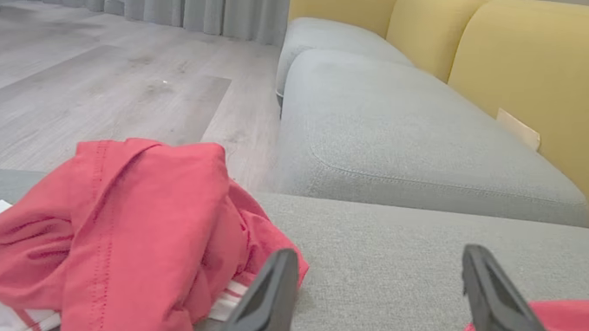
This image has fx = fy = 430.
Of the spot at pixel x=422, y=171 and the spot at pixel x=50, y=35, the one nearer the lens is the spot at pixel x=422, y=171.
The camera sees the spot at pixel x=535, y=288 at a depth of 0.32 meters.
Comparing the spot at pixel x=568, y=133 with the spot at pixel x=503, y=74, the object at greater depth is the spot at pixel x=503, y=74.
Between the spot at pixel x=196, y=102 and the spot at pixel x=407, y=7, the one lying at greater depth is the spot at pixel x=407, y=7.
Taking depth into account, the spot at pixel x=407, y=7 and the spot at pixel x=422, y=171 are 1.96 meters apart.
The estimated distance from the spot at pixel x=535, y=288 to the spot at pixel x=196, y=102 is 1.77 meters.
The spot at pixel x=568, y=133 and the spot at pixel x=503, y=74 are 0.40 meters apart.
